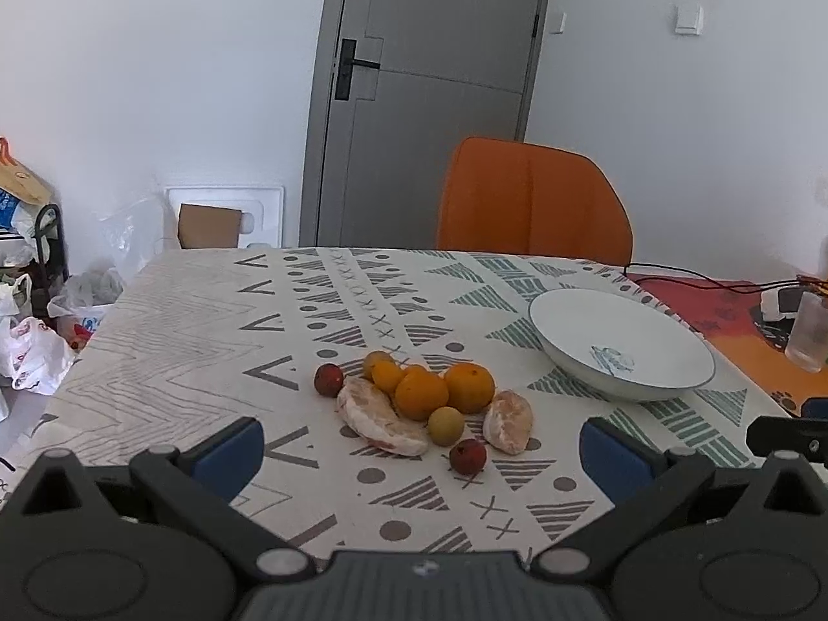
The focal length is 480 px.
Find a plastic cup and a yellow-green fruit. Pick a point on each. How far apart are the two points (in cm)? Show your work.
Plastic cup: at (818, 326), depth ≈ 52.7 cm
Yellow-green fruit: at (445, 422), depth ≈ 33.4 cm
Difference in the image plane ≈ 56.1 cm
Depth difference = 52.7 − 33.4 = 19.3 cm
Distance = √(difference in the image plane² + depth difference²) = √(56.1² + 19.3²) = 59.3 cm
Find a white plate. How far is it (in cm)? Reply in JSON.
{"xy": [614, 343], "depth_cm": 50.9}
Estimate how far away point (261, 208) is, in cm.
173.0
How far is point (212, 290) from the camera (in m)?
0.500
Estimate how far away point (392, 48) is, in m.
1.622
